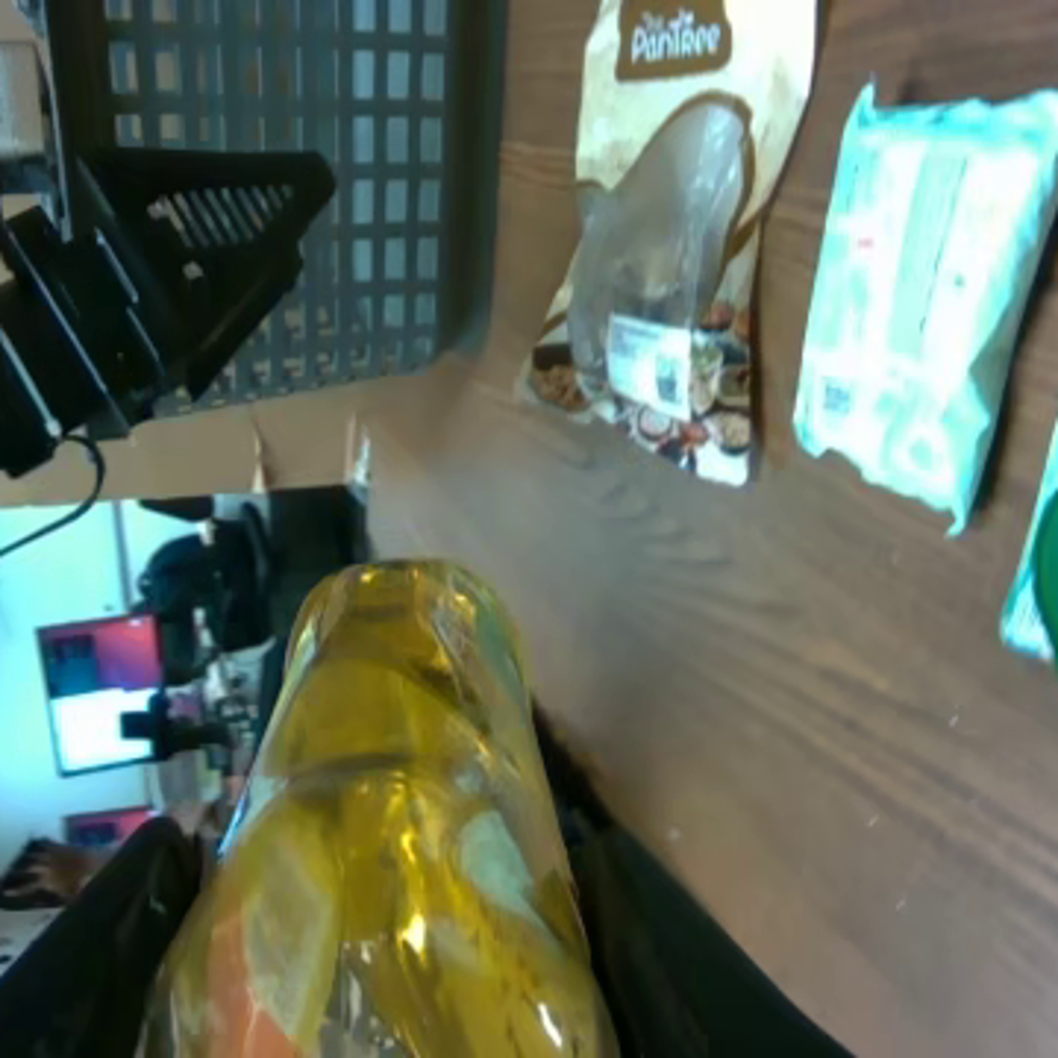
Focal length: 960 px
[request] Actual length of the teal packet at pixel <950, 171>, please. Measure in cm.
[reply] 12.2 centimetres
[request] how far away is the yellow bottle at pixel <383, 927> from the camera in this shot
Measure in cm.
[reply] 8.3 centimetres
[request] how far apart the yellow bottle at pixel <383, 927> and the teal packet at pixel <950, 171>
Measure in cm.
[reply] 28.1 centimetres
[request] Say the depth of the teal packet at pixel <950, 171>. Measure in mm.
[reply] 273 millimetres
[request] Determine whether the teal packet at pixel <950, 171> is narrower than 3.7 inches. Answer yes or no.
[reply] Yes
